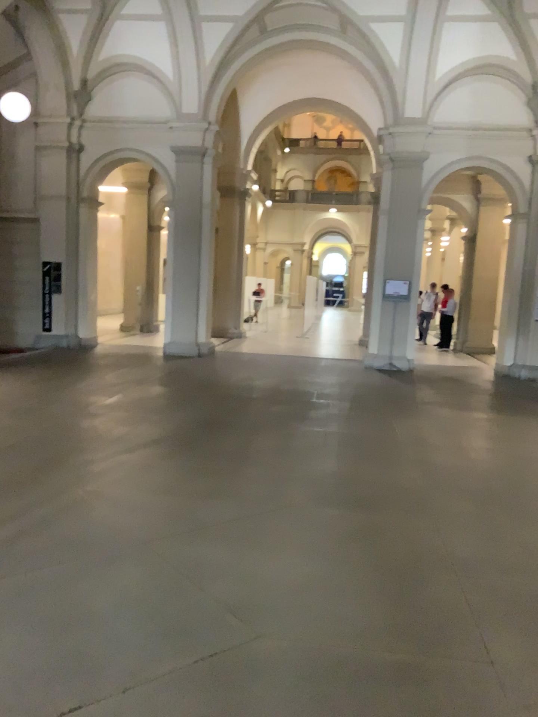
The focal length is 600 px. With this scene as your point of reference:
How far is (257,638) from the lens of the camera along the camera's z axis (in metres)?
2.70

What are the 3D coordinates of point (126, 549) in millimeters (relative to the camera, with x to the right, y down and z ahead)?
(-824, 1152, 3498)

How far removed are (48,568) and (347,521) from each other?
1.93m

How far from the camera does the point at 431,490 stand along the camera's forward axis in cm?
479

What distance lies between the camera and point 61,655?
8.24ft

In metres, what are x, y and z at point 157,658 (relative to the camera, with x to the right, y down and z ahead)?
(-0.47, 1.29, 2.53)

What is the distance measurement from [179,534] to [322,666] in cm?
144

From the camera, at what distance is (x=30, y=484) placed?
442 centimetres

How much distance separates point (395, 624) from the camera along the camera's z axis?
2.87 meters

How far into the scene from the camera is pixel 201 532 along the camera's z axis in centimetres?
379

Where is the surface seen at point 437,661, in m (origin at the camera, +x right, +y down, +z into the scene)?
(0.73, 1.34, 2.61)

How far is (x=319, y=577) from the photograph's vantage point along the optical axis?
330 cm

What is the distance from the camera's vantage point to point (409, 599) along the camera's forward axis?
310 centimetres

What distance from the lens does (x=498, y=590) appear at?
3236 mm
